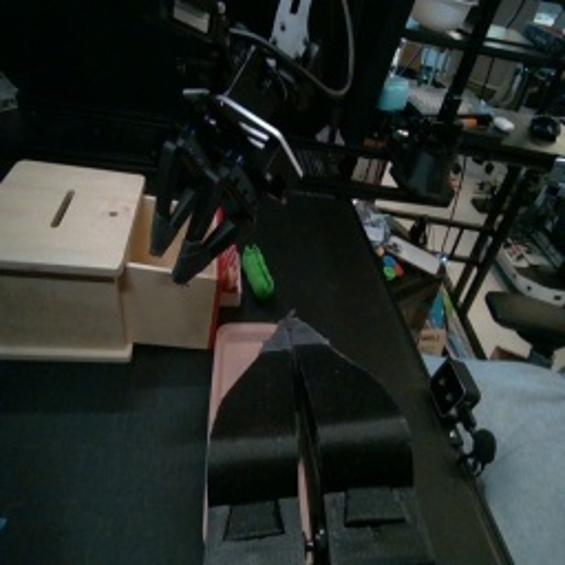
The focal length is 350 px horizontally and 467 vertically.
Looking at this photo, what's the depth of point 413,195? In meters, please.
1.019 m
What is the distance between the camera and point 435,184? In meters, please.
0.999 m
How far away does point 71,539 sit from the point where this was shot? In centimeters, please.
34.5 cm
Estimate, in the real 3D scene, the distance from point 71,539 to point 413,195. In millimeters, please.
982 mm
